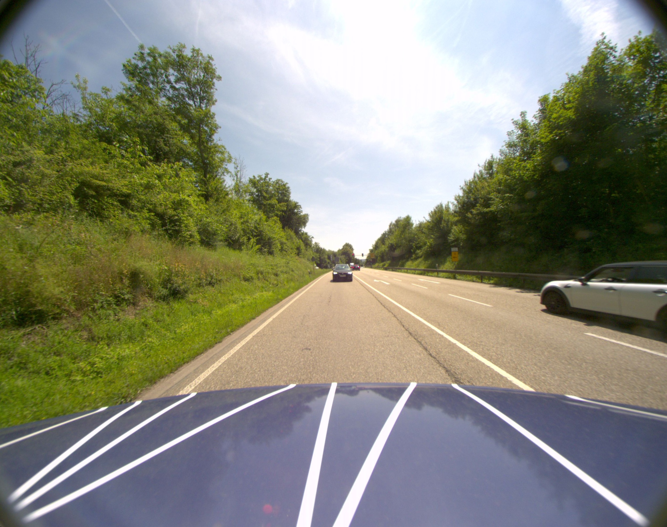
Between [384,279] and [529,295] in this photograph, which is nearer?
[529,295]

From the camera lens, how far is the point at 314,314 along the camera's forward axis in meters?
7.84

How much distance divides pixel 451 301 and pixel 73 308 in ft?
36.1

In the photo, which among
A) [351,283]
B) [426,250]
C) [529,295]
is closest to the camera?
[529,295]

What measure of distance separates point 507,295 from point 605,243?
20.2ft

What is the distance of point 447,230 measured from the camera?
3179 centimetres

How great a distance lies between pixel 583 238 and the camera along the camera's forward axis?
12745 millimetres

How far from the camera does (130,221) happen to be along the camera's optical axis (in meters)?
8.59

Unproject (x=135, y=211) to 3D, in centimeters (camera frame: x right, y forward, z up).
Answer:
(-754, 885, 204)

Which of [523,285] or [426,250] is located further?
[426,250]

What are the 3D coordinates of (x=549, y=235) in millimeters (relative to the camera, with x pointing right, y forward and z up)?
(13775, 15015, 1957)

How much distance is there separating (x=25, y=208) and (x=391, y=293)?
1297 cm

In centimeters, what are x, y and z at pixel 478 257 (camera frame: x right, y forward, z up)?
(1429, 2331, 86)

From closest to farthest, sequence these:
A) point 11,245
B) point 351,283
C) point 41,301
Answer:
point 41,301
point 11,245
point 351,283

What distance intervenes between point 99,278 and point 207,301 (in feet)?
11.0

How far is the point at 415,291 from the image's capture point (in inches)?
504

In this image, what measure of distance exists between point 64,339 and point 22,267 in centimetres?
138

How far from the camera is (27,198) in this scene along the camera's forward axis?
20.3 ft

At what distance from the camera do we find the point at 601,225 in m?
12.6

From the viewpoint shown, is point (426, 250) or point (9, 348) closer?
point (9, 348)

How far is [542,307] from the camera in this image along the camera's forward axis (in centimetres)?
793

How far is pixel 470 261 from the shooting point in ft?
75.1

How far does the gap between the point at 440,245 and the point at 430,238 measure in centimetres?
191
